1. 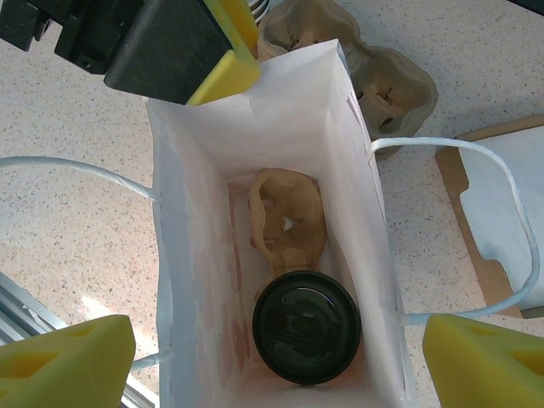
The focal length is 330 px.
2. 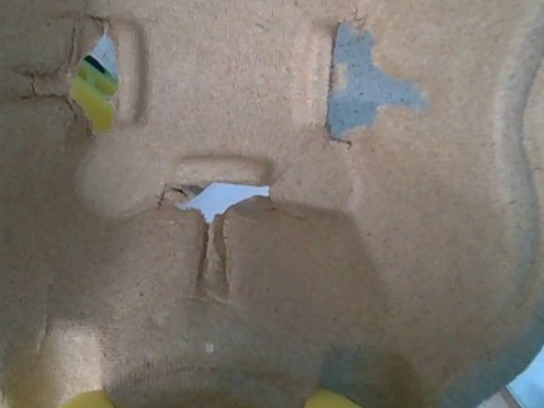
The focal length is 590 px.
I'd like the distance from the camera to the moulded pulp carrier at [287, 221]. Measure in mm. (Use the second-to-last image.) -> 410 mm
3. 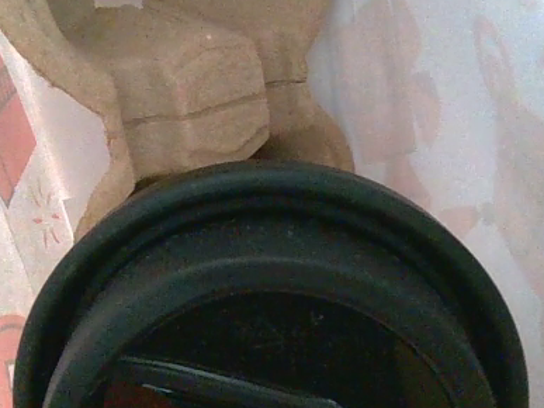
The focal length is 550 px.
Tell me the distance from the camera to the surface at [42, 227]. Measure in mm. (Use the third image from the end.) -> 438 mm
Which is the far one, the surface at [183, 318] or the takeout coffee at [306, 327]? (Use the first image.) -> the takeout coffee at [306, 327]
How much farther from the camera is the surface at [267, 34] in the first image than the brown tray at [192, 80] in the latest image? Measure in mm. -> 238 mm
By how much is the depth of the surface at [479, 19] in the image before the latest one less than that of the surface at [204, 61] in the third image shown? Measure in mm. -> 71 mm
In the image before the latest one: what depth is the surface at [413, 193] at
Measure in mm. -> 91 mm
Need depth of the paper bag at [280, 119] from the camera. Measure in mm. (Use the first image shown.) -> 236 mm
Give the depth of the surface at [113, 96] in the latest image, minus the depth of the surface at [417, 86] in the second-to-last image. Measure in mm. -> 51 mm
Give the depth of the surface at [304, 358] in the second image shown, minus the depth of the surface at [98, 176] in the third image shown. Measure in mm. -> -122 mm
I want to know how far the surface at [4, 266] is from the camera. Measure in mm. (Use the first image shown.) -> 430 mm
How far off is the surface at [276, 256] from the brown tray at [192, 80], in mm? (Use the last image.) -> 87 mm
